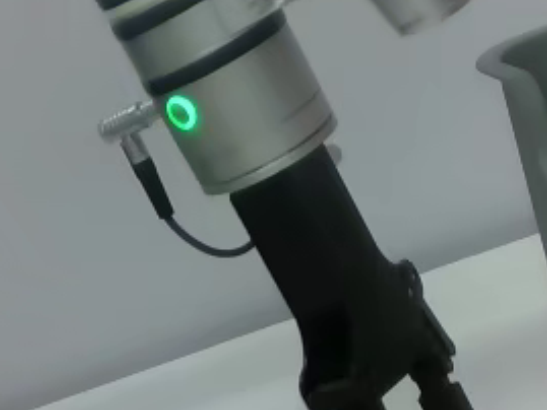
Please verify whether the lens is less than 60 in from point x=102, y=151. Yes.
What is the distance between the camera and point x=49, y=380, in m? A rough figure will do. 0.83 m.
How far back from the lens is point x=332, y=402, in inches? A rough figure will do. 19 in.
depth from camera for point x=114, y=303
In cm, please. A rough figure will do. 83 cm.
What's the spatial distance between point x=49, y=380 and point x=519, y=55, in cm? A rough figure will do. 43 cm.
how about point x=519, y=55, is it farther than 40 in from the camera No.
